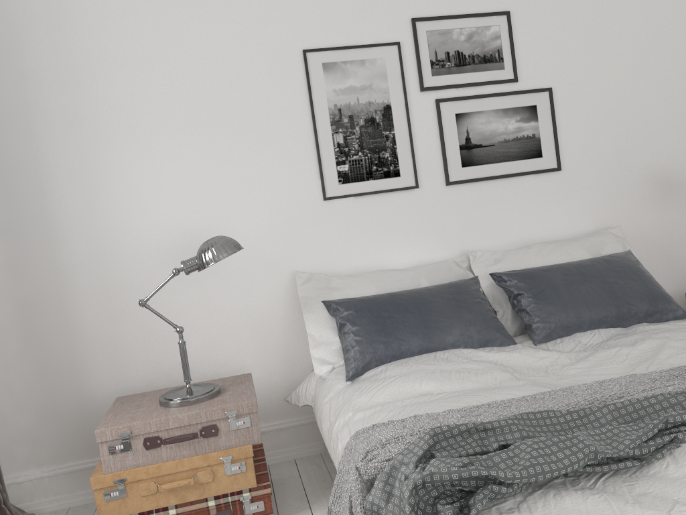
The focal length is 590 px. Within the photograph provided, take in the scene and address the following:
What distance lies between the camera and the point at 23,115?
2927 millimetres

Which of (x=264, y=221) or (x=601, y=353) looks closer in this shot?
(x=601, y=353)

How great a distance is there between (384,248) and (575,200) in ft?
3.96

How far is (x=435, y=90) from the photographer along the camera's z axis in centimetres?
334

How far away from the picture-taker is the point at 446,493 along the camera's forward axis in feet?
4.69

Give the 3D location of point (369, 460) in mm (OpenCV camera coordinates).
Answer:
(78, 596, 1748)

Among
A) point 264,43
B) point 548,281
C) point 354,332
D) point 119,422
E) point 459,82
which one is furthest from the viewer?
point 459,82

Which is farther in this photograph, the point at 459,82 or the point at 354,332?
the point at 459,82

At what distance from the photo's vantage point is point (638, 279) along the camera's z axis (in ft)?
9.65

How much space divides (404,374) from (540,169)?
167 centimetres

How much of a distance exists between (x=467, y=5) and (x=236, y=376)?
240 cm

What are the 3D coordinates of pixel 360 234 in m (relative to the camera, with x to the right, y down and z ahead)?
(0.10, -0.13, 3.28)

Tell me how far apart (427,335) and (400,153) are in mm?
1128

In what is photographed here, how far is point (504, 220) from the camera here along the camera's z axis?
3.45 metres

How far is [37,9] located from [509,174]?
262 centimetres

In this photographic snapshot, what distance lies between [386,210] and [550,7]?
1.55 metres

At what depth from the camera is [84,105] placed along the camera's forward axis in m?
2.98

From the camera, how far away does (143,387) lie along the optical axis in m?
3.08

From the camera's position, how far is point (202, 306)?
3.13m

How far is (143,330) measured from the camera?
3.07 m

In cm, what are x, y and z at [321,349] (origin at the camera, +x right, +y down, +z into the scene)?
(-10, 44, 281)

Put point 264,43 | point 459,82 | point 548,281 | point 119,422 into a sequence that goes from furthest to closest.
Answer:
point 459,82 > point 264,43 > point 548,281 > point 119,422

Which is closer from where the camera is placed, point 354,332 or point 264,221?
point 354,332
